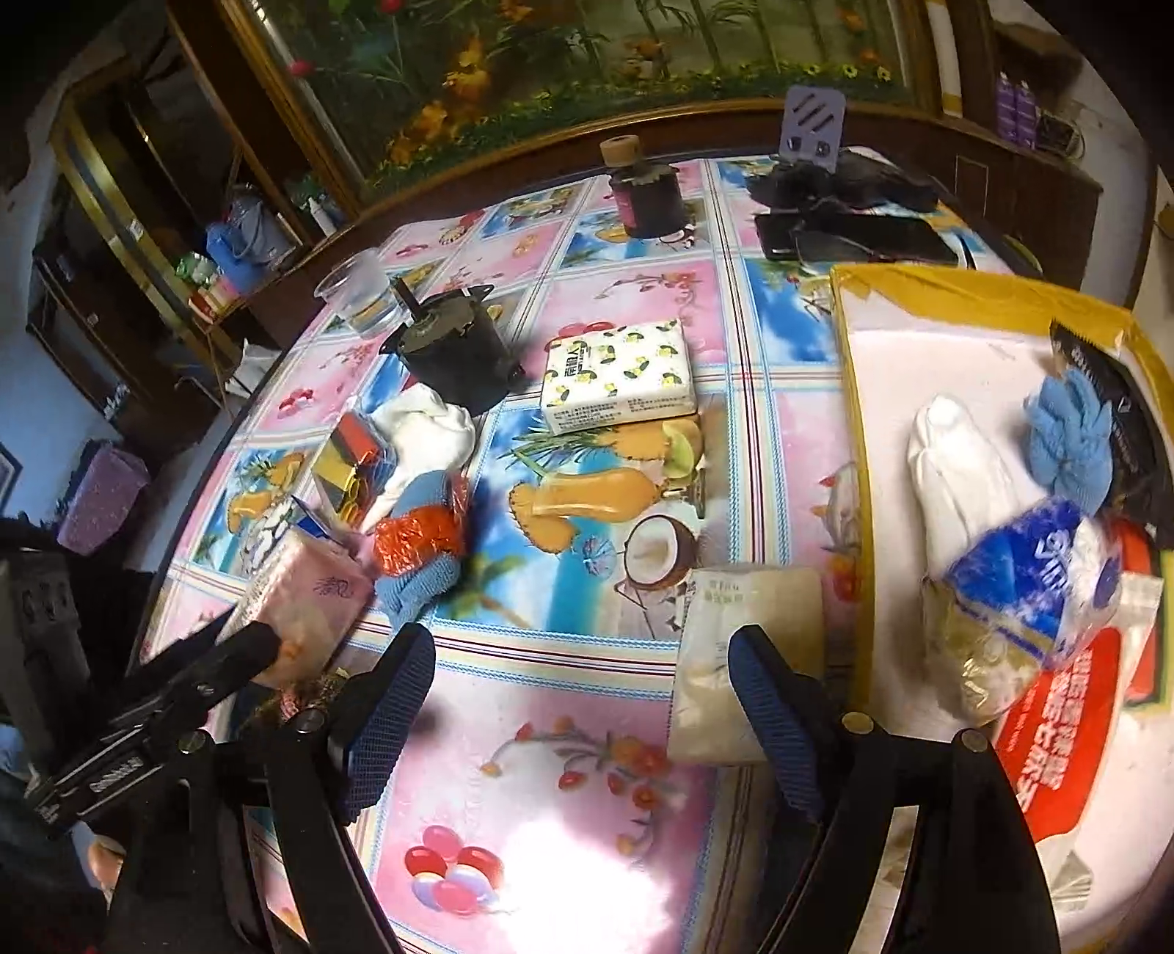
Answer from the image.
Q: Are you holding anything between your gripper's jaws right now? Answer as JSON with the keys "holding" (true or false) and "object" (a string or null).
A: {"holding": false, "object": null}
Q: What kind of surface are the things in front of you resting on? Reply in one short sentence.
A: They are on a table with a colourful, patterned covering.
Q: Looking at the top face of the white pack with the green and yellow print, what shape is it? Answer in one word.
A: Rectangular
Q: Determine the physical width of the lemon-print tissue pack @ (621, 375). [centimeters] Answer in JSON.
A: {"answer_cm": 7.5}
